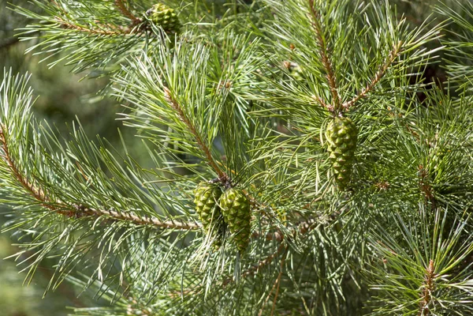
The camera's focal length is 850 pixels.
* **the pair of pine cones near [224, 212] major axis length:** 5.8 centimetres.
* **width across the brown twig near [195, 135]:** 0.4 centimetres.
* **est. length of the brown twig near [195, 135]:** 8.4 centimetres.
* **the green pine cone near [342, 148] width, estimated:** 2.0 centimetres.
